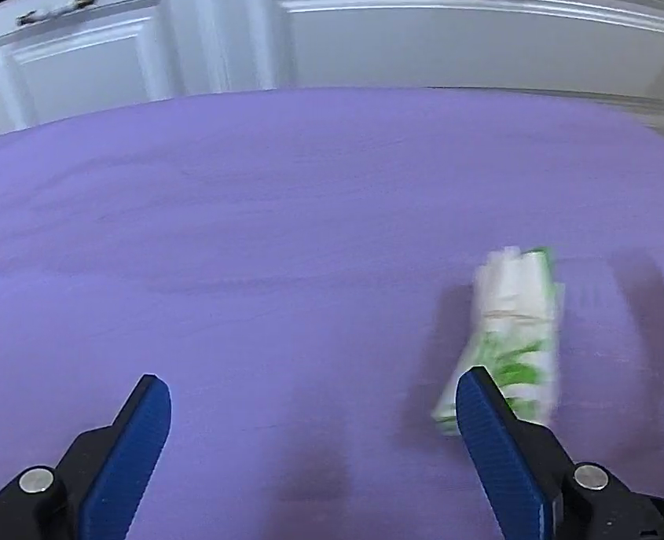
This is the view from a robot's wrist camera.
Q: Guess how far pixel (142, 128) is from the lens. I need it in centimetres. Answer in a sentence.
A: The distance from the camera to pixel (142, 128) comes out to 31.7 cm.
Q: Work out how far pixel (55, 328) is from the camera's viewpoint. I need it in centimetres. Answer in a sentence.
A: Judging by eye, pixel (55, 328) is 19.1 cm from the camera.
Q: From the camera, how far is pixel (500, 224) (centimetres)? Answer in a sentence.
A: Seen from the camera, pixel (500, 224) lies at a depth of 22.9 cm.
